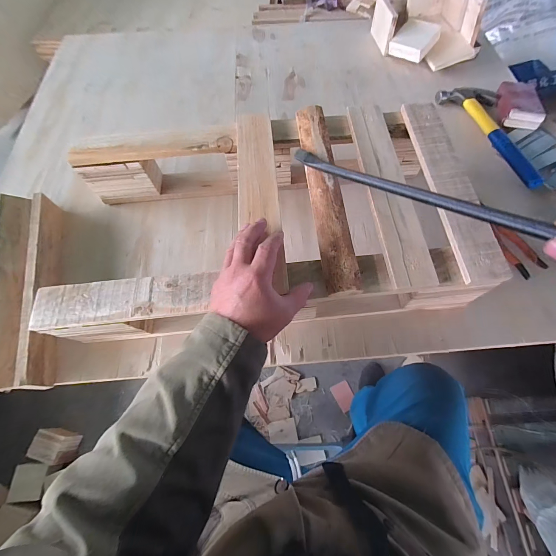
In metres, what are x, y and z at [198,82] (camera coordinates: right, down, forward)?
(-0.212, -0.532, 0.793)

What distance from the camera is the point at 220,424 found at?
0.313 meters

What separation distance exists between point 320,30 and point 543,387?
136.2 cm

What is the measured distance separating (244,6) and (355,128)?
76.33 inches

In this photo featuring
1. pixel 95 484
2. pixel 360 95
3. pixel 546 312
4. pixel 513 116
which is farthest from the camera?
pixel 360 95

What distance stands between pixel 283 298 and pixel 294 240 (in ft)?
0.782

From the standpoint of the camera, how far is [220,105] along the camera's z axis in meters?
0.748

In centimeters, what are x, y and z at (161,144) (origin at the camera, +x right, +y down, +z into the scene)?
(-20.5, -23.9, 52.7)

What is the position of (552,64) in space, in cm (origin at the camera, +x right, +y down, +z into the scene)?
(101.6, -78.9, 99.3)

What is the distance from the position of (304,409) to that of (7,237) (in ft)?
3.030

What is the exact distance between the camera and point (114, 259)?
583 mm

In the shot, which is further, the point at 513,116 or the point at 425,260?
the point at 513,116

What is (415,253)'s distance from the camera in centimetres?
40.1

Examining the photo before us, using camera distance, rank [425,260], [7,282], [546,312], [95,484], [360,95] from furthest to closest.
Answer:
[360,95], [7,282], [546,312], [425,260], [95,484]

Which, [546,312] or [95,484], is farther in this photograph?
[546,312]

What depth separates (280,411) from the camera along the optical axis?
1.030 metres

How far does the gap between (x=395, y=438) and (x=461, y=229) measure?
352 mm

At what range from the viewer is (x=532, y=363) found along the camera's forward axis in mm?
981

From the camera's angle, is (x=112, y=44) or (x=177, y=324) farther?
(x=112, y=44)

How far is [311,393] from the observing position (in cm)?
105.0

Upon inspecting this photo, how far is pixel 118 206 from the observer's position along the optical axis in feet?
2.078

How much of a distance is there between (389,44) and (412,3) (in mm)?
122

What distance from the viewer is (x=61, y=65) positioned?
34.14 inches
